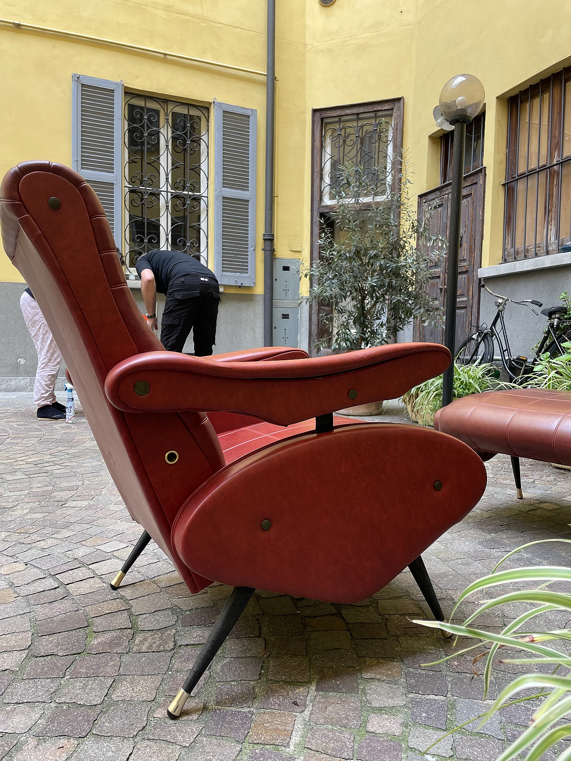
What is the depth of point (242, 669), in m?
1.325
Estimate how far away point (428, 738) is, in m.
1.099
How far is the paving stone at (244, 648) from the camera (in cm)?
142.3
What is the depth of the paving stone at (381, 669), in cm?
133.2
